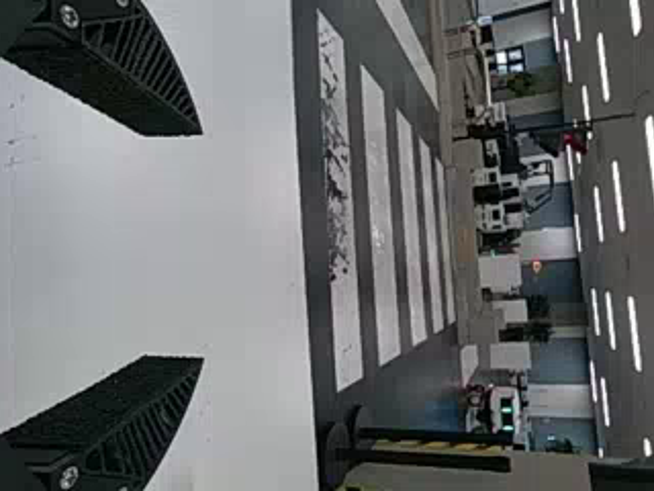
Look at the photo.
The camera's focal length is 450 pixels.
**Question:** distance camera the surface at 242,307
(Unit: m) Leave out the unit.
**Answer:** 0.504

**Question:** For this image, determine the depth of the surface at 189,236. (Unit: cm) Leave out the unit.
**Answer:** 43.9

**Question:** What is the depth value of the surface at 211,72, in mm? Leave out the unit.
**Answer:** 494

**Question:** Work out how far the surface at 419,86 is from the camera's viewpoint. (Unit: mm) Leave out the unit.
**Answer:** 5293

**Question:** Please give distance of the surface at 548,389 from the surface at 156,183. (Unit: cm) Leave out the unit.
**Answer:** 1553.2

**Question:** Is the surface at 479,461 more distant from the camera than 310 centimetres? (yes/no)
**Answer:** no

